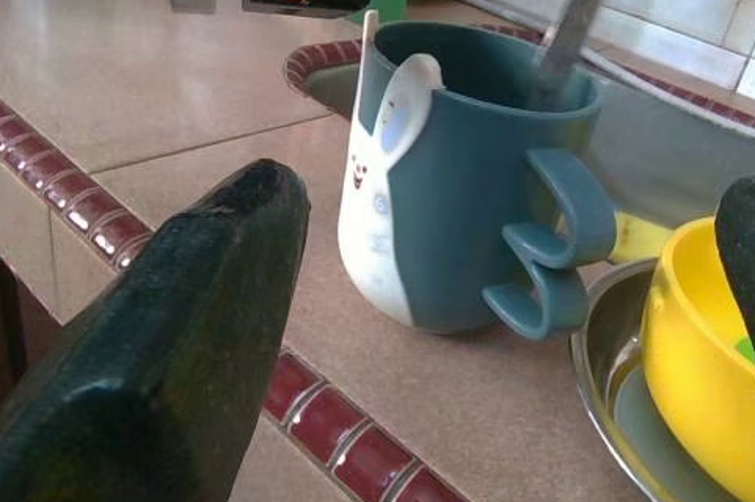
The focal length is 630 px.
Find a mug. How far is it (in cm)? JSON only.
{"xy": [465, 182], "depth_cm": 18.3}
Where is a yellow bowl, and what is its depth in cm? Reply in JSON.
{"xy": [708, 394], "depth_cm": 16.4}
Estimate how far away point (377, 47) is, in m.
0.201
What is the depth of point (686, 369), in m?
0.170
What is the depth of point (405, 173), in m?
0.188
